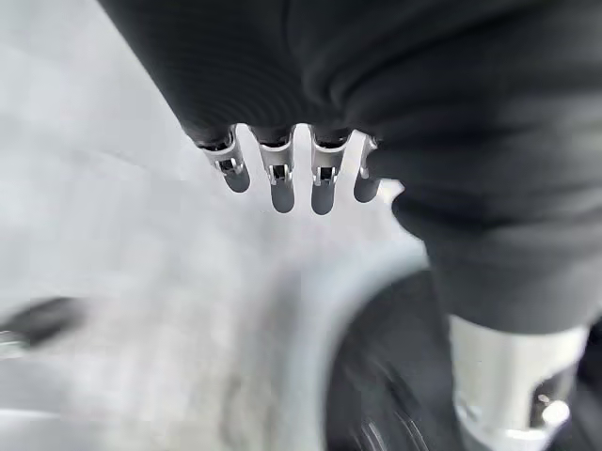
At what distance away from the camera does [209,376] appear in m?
0.598

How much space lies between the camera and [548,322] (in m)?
0.071

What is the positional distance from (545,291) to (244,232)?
0.649 meters

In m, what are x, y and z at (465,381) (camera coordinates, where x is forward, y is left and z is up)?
(0.102, -0.055, -0.049)

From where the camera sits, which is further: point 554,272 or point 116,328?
point 116,328

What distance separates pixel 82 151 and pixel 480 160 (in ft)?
2.145

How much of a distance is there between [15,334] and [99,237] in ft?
0.603

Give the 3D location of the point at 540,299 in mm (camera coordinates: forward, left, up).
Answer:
(67, -54, -13)

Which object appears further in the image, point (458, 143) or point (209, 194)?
point (209, 194)

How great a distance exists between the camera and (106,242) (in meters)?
0.524

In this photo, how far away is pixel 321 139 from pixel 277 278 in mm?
617

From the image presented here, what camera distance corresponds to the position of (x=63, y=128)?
1.673ft

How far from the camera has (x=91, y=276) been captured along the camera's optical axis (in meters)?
0.505

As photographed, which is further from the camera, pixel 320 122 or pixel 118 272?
pixel 118 272

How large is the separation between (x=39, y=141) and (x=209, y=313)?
421mm

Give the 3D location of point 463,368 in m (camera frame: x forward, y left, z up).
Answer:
(0.098, -0.052, -0.042)

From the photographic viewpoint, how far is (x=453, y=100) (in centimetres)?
4.9

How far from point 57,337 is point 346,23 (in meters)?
0.612

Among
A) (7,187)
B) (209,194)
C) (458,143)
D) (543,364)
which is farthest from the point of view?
(209,194)

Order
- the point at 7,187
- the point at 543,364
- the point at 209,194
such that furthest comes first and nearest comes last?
1. the point at 209,194
2. the point at 7,187
3. the point at 543,364

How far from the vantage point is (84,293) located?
49.5cm

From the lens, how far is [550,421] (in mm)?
99

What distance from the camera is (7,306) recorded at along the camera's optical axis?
0.437 m
